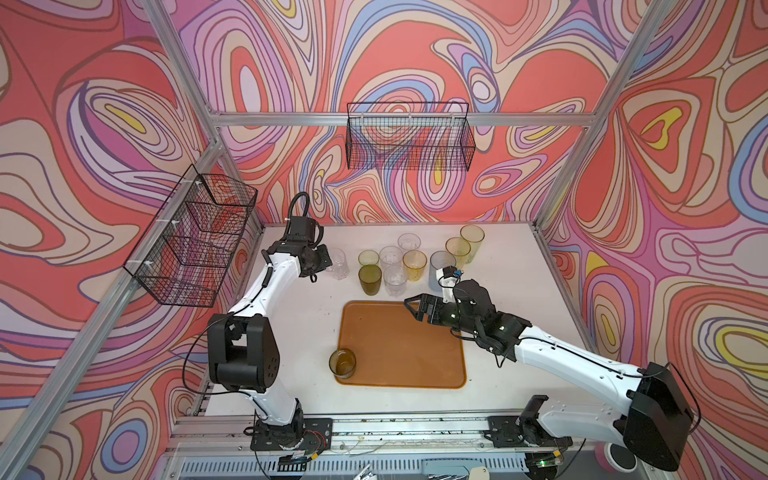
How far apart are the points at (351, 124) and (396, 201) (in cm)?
38.0
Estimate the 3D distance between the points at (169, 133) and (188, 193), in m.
0.158
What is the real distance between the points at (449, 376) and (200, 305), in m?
0.683
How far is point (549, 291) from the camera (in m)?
1.034
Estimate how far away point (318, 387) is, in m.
0.841
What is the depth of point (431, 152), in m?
1.030
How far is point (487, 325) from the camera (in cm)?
60.8
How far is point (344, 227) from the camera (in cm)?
127.5
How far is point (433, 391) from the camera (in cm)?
83.1
